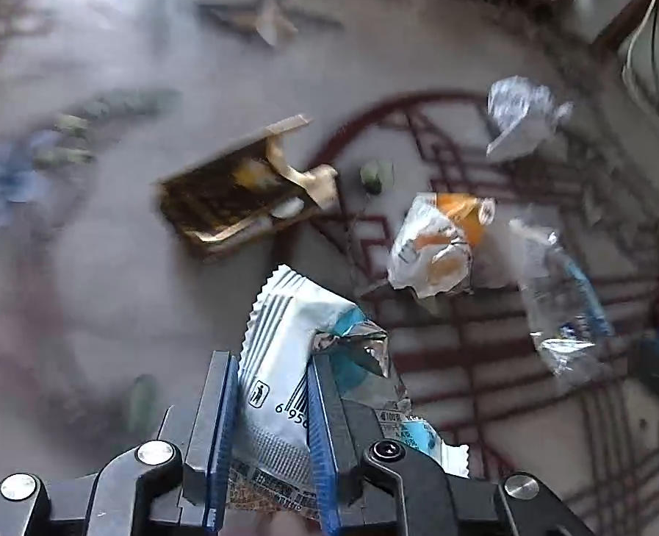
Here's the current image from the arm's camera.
The range from the camera to the surface at <212, 84> is 27.4 cm.
Relative to the camera, the surface at <73, 88> sits at a depth of 24.1 cm.
Measured from the camera, the closer of the surface at <173, 220> and the surface at <281, 437> is the surface at <281, 437>.
Taking depth into account, the surface at <281, 437> and the surface at <173, 220> are 13.9 cm apart.
The camera sees the surface at <562, 68> at a depth of 45.0 cm.
Relative to the camera, the surface at <114, 383> sits at a depth of 18.0 cm.
